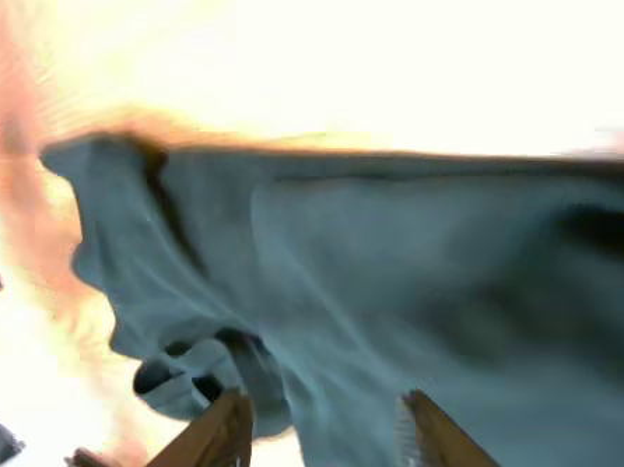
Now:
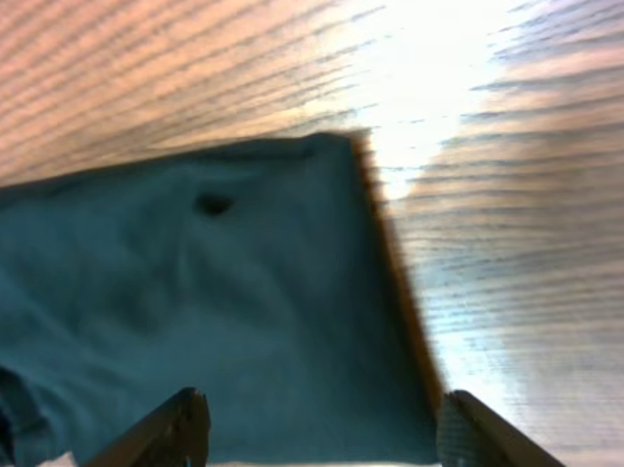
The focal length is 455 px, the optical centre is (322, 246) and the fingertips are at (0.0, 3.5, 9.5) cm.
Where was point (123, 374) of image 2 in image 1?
[390, 383]
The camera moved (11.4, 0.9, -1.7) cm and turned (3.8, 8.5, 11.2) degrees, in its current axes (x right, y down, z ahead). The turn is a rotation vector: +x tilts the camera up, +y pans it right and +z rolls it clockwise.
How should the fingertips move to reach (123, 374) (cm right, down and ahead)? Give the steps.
Match in image 1: (390, 383)
Lens distortion: small
Corrected for the turn = (390, 383) rotated by (-3.8, -8.5, -11.2) degrees = (351, 405)
Disparity in x = 351 − 123 = 228 px
Pixels from centre = 351 − 322 = 29 px
Depth = (focal length × move right − pixels from centre × move ahead) ÷ disparity = (455 × 11.4 − 29 × (-1.7)) ÷ 228 = (5187 − (-49.3)) ÷ 228 = 5236.3 ÷ 228 = 23.0 cm
Right of the camera = (x − centre x) × depth ÷ focal length = (123 − 322) × 23.0 ÷ 455 = -10.1 cm
Down from the camera = (y − centre y) × depth ÷ focal length = (374 − 246) × 23.0 ÷ 455 = 6.5 cm
From the fingertips = (right, down, depth) − fingertips = (-10.1, 6.5, 23.0) − (0.0, 3.5, 9.5) = (-10.1, 3.0, 13.5) cm
Between the fingers? no
